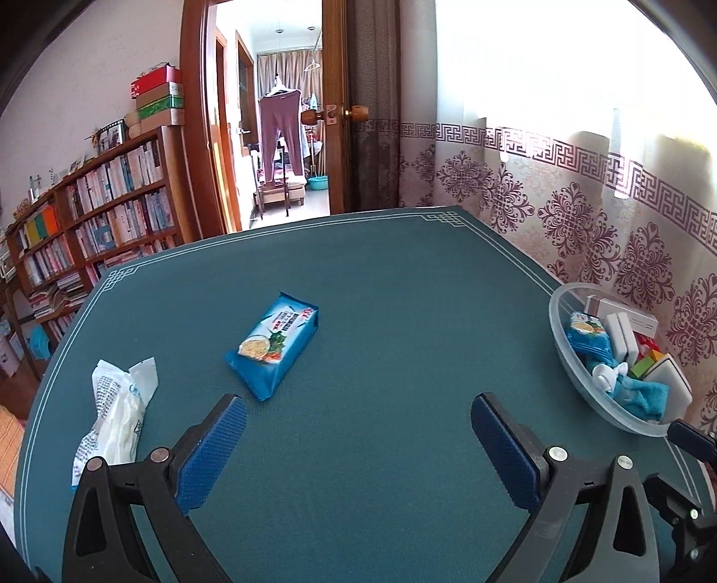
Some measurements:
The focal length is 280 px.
Measured from the camera, the closer of pixel [309, 323] and pixel [187, 147] is pixel [309, 323].
Measured from the camera, the closer of pixel [313, 393] and pixel [346, 515] is pixel [346, 515].
Measured from the camera, the closer of pixel [284, 117] and pixel [335, 301] is pixel [335, 301].
Going straight from pixel [329, 421] to pixel [313, 393] covers 30 millimetres.
The segment joining pixel [284, 117] and pixel [309, 323] has a length of 2618 millimetres.
